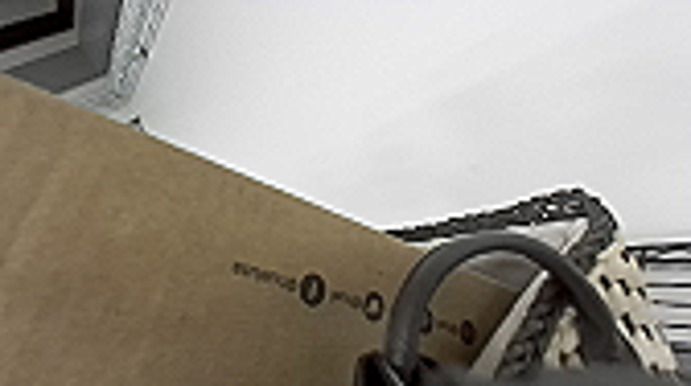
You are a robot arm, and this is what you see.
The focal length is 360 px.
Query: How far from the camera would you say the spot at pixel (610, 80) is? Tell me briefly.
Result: In camera coordinates, the spot at pixel (610, 80) has a depth of 39 cm.
